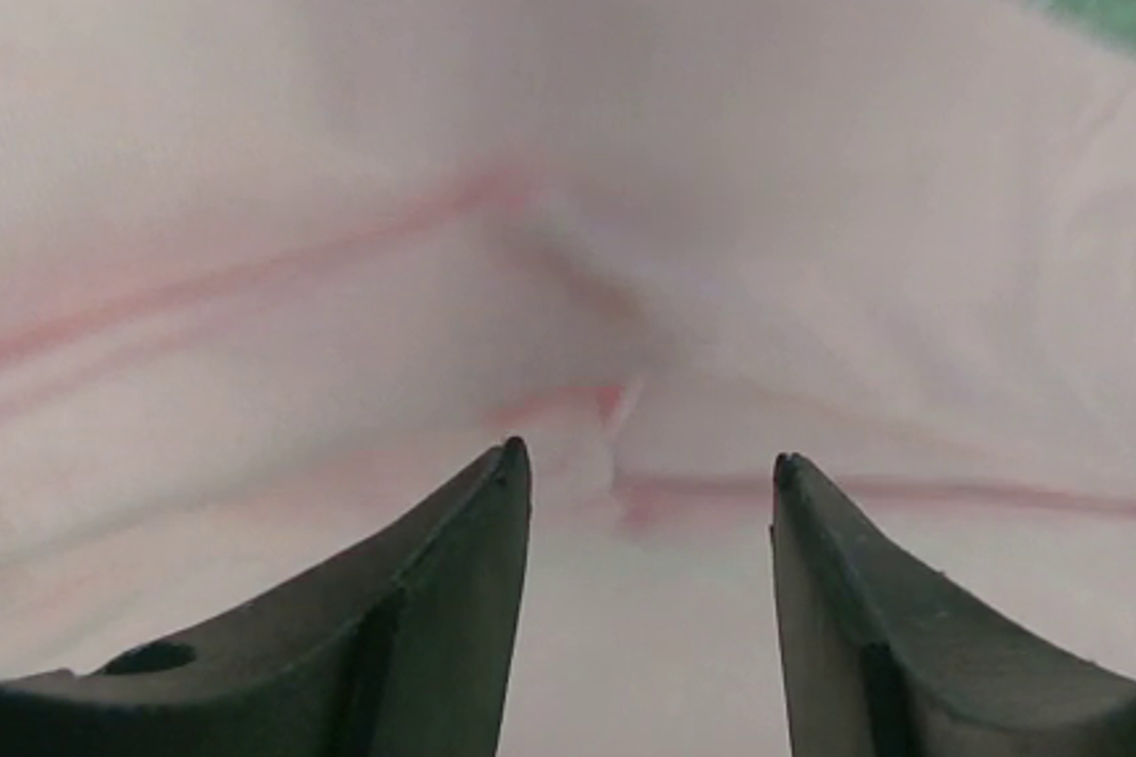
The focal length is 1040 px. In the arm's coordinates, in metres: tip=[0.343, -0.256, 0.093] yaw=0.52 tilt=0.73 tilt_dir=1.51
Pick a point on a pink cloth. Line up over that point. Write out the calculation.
Pink cloth: at (906, 239)
Going straight down, the gripper lands at: (492, 331)
Offset right in the image ≈ 0.104 m
Offset up in the image ≈ 0.013 m
Image right, in the arm's axes = (cos(yaw), sin(yaw)) = (cos(0.52), sin(0.52)) = (0.868, 0.497)
Image up, in the arm's axes = (-sin(yaw), cos(yaw)) = (-0.497, 0.868)
Move = offset right · image right + offset up · image up = 0.104 · (0.868, 0.497) + 0.013 · (-0.497, 0.868) = (0.084, 0.063) m
New position = tip + move = (0.343, -0.256) + (0.084, 0.063) = (0.427, -0.193) m
Length of the move = √(0.084² + 0.063²) = 0.105 m
Lined up already (within 0.02 m)? 0.105 ≥ 0.02, so no
